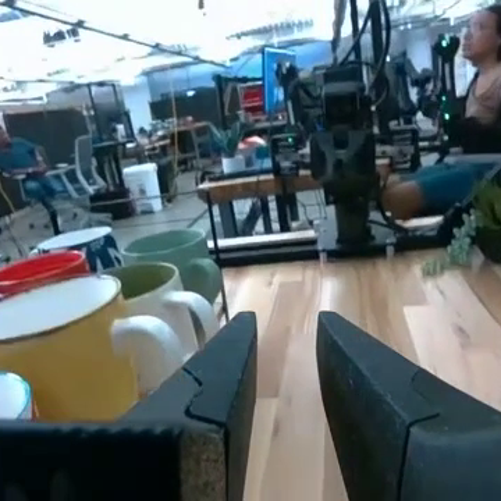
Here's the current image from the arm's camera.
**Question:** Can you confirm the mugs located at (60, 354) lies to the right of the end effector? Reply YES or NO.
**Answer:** NO.

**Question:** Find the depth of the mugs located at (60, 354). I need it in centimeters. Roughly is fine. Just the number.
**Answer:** 24

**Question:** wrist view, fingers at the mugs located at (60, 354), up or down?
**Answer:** down

